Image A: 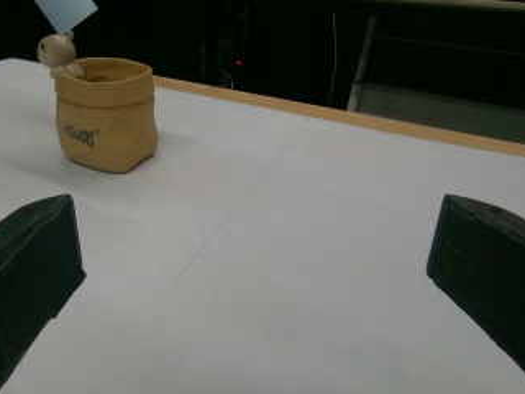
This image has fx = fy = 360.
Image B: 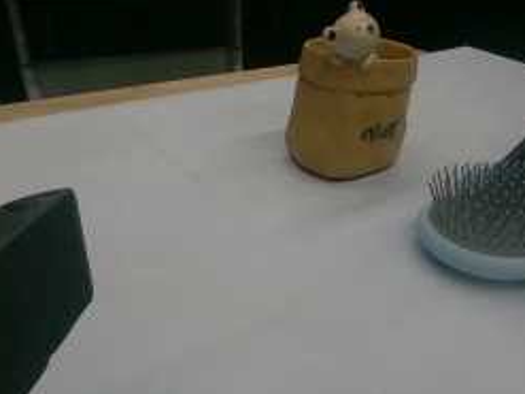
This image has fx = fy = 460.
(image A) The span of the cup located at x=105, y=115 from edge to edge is 8 cm.
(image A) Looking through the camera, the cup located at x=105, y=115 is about 27 cm away.
